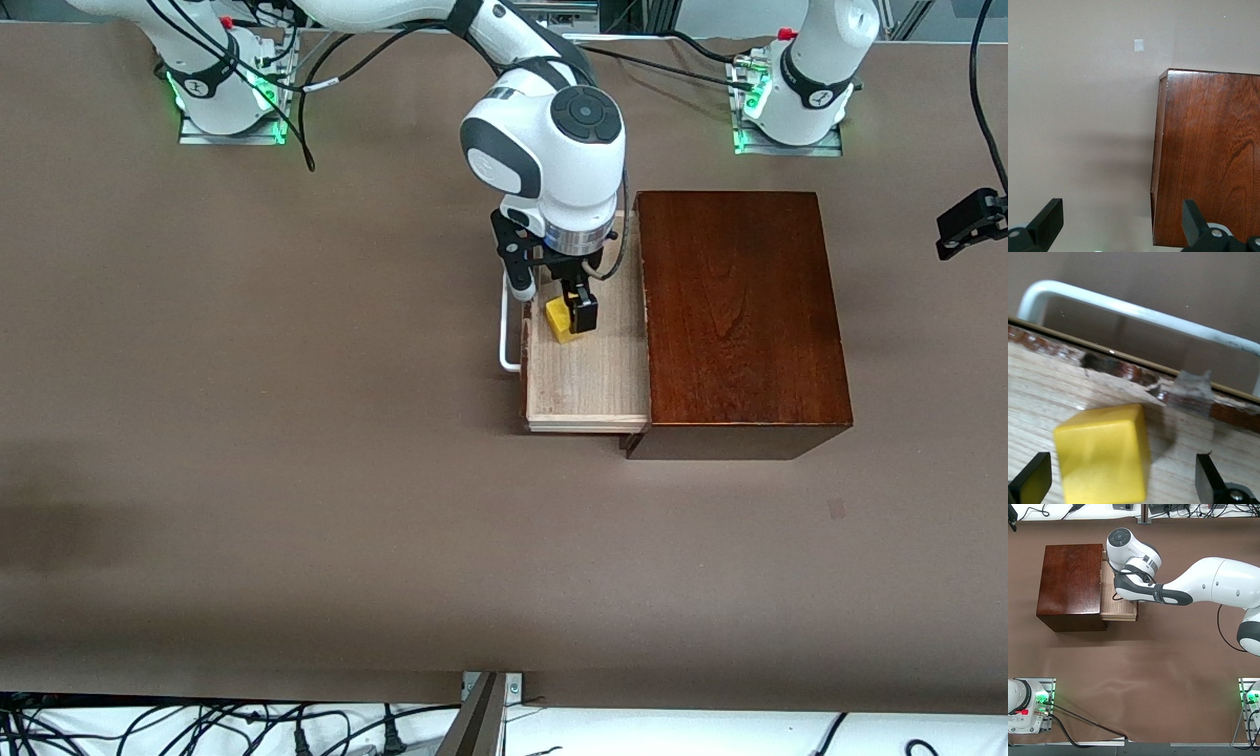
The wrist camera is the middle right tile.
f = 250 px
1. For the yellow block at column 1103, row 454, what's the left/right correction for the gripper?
Left 1.1 centimeters.
